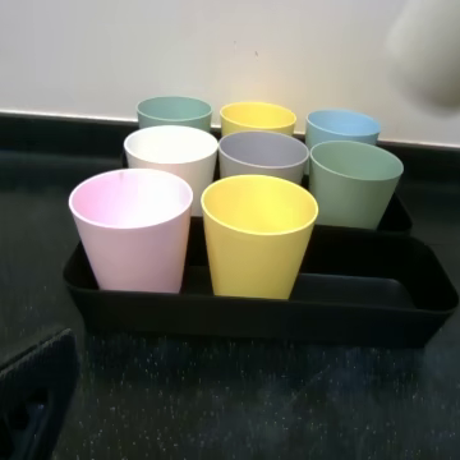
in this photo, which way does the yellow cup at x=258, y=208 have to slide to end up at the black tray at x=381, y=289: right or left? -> Right.
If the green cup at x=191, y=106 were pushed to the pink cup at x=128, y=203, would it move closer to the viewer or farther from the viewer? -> Closer.
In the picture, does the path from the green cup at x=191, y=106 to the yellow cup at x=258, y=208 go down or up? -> Down.
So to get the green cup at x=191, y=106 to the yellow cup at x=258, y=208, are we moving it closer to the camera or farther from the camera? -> Closer.
